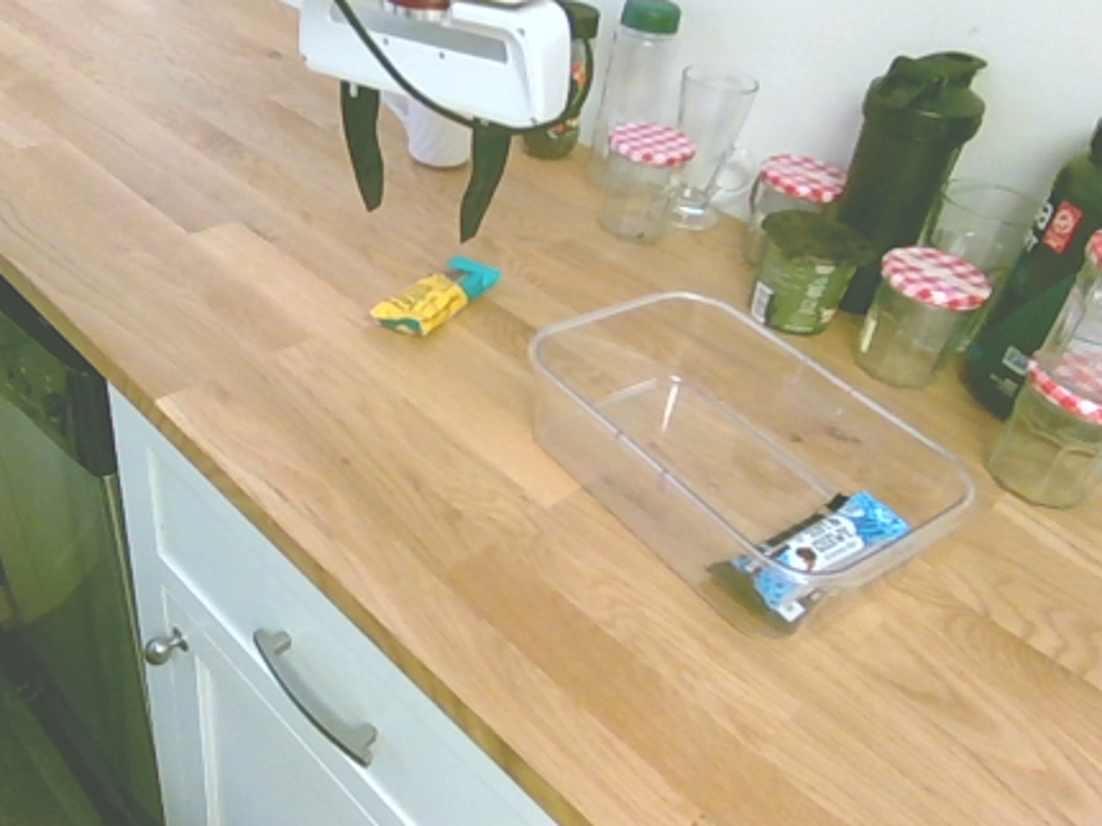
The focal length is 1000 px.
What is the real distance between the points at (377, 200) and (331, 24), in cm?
13.2
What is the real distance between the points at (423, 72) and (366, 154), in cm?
8.9
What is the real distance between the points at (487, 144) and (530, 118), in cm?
4.5
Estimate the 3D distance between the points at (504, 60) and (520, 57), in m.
0.01
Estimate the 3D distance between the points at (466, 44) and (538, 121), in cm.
6.7
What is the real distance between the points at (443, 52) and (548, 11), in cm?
7.4
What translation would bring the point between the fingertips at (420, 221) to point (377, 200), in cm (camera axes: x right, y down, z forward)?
-3.3, -1.8, 1.4
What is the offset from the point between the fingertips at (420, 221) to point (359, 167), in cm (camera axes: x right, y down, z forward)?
-4.5, -3.9, -0.5
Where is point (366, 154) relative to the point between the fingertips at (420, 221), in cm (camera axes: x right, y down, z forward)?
-3.9, -4.6, -1.5
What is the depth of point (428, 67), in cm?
65.5
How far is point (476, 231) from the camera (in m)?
0.72
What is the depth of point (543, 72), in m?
0.61
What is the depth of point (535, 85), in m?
0.61
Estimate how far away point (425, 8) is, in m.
0.62
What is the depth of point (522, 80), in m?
0.62
